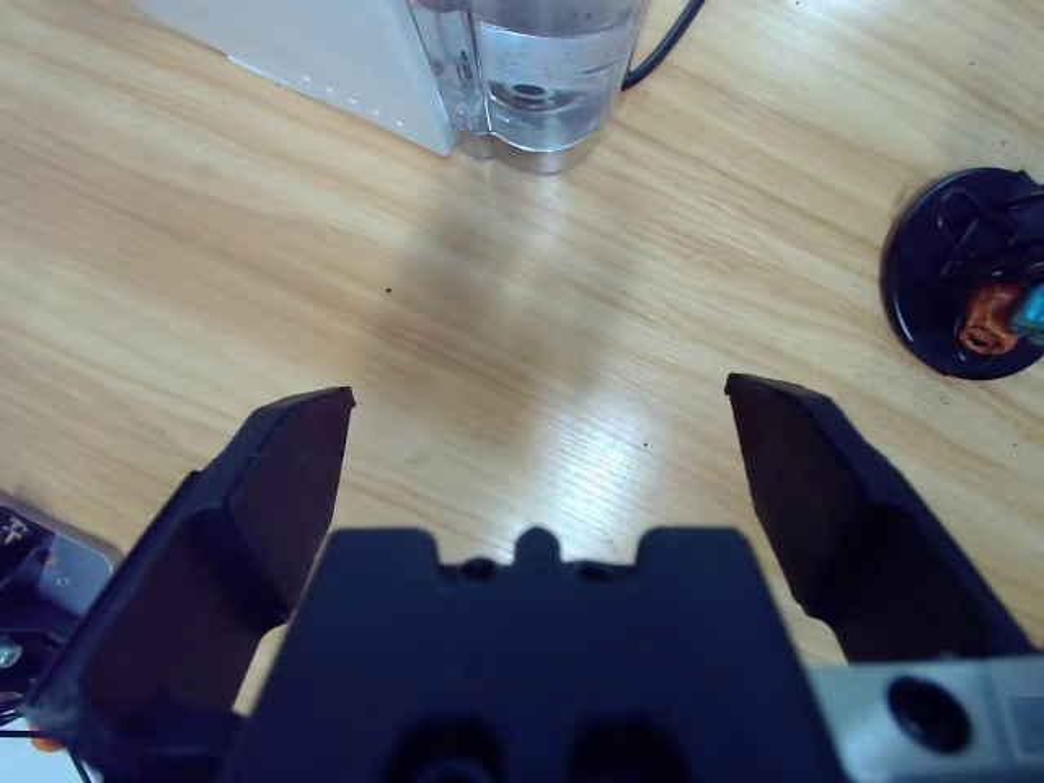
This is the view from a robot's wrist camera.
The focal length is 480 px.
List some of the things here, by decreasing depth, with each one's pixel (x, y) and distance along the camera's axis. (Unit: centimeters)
- grey metal device: [53, 571], 26.2 cm
- round black stand: [925, 304], 24.9 cm
- clear plastic container: [532, 85], 17.7 cm
- grey metal device: [534, 85], 17.7 cm

